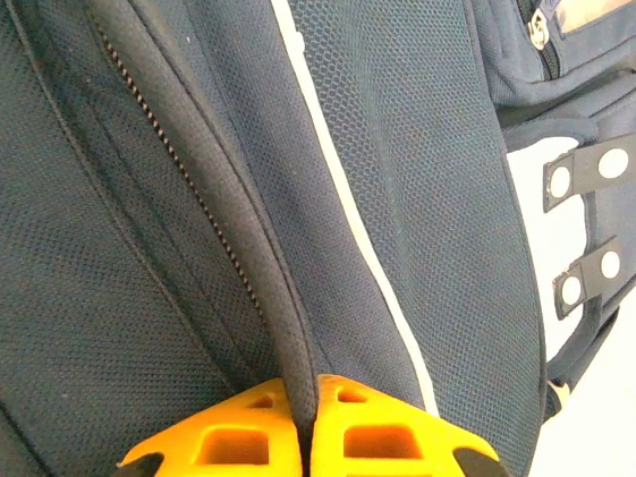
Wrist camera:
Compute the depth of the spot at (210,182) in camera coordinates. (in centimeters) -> 6.3 centimeters
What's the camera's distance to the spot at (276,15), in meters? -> 0.093 meters
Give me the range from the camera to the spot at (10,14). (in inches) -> 3.0 inches
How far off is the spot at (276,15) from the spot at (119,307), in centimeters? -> 6.9 centimeters
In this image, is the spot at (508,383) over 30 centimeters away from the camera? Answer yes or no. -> no
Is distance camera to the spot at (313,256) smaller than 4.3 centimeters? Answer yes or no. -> no
